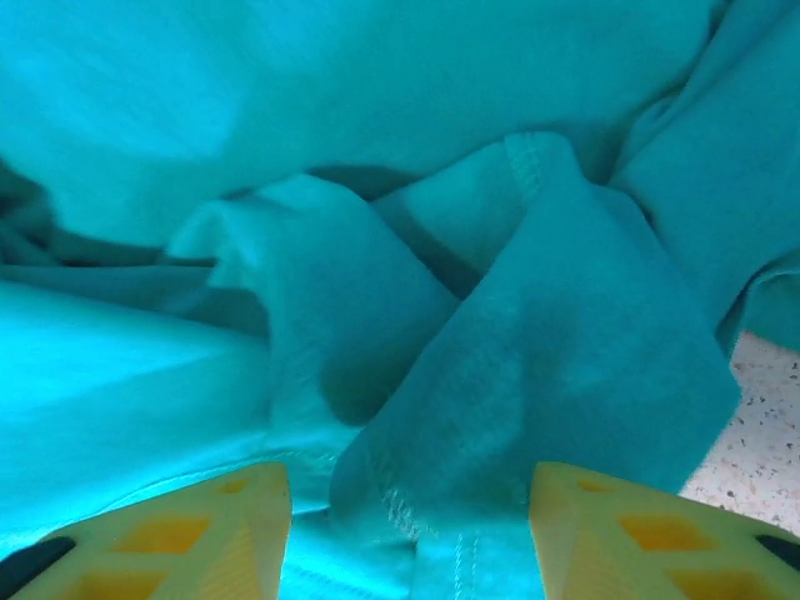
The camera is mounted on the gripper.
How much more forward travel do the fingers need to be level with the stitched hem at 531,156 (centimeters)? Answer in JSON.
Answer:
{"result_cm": 5}
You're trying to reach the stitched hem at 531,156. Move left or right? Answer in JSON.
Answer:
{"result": "right"}
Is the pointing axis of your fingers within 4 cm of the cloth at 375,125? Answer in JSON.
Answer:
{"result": false}
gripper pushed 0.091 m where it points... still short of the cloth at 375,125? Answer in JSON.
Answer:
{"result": false}
